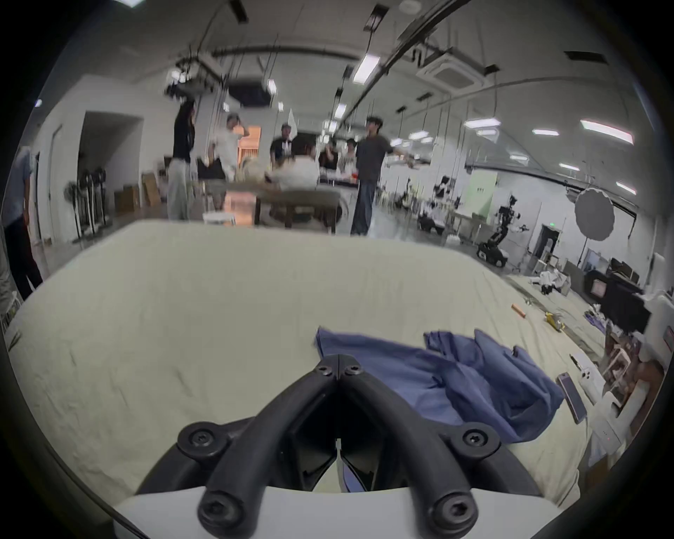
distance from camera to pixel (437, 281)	64.2 cm
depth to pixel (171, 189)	160.0 cm
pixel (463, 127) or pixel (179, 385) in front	Pixel (179, 385)
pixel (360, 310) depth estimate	43.4 cm
